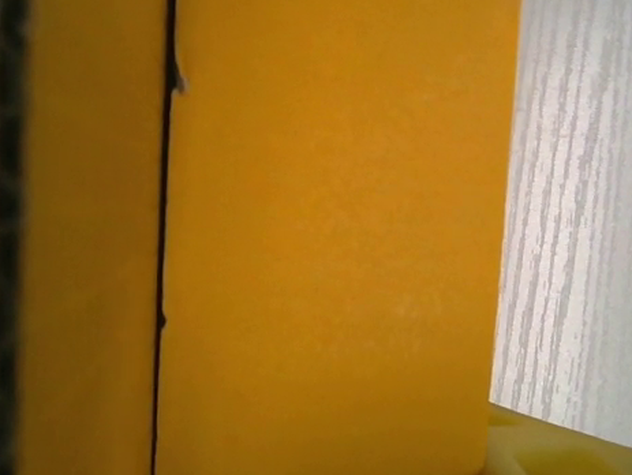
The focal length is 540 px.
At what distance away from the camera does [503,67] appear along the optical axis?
66mm

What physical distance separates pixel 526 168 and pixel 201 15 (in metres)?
0.13

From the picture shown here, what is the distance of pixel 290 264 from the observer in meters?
0.07

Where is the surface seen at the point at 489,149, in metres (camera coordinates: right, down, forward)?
(0.021, -0.011, 0.067)

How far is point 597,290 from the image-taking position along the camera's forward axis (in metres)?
0.17

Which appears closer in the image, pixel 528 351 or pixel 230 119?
pixel 230 119

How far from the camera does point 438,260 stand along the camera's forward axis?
0.221 ft

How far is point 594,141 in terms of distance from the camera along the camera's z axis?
169mm

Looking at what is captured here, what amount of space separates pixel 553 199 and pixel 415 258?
120mm

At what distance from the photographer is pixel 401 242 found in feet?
0.22

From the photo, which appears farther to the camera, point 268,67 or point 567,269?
point 567,269

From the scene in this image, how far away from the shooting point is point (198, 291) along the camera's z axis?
2.58 inches

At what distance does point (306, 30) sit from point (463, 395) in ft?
0.16

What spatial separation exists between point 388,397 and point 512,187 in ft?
0.39

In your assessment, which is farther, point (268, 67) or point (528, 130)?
point (528, 130)

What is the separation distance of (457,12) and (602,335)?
0.471 feet

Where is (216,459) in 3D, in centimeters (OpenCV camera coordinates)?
(-1.3, 2.8, 6.8)

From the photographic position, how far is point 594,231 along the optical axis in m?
0.17

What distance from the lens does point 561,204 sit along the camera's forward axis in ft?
0.56

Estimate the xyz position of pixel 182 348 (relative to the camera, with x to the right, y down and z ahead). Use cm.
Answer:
(-1.7, 1.4, 6.6)

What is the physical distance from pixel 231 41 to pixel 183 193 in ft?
0.06
